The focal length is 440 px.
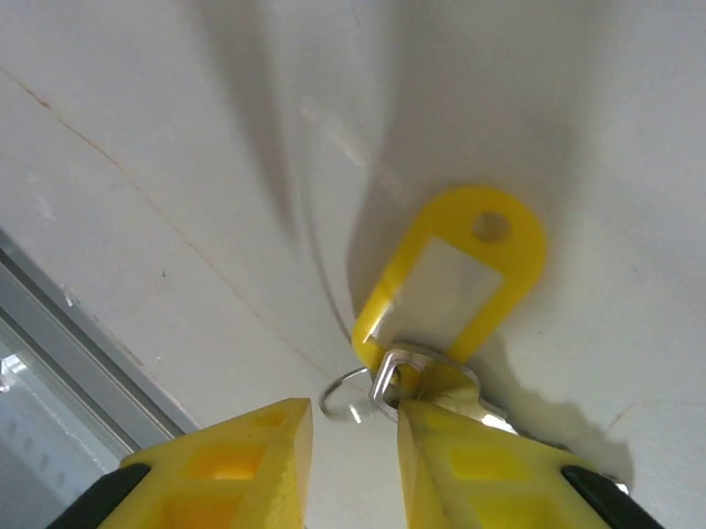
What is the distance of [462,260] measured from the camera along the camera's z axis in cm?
7.7

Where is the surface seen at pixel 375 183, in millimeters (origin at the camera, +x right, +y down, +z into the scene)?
(4, -15, 78)

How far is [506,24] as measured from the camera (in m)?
0.061

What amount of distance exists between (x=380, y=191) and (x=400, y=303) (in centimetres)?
2.2

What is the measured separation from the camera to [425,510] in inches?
2.59

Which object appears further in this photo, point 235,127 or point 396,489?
point 396,489

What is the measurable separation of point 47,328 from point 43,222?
0.159 ft

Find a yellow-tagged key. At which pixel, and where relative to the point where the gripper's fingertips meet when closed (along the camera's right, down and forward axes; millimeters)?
[455, 270], offset (17, -33, -16)

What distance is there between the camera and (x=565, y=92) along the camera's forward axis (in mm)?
61

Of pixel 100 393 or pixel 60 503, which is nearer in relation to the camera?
pixel 100 393

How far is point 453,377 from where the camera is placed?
3.34 inches

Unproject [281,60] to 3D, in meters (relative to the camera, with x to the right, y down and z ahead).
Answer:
(-0.012, -0.037, 0.077)

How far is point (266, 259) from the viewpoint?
3.79 inches

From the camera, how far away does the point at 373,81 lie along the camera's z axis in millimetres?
72

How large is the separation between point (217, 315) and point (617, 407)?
8.9 centimetres

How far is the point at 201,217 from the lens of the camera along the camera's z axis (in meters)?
0.100

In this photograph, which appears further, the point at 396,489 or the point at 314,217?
the point at 396,489

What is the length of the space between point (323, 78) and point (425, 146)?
21mm
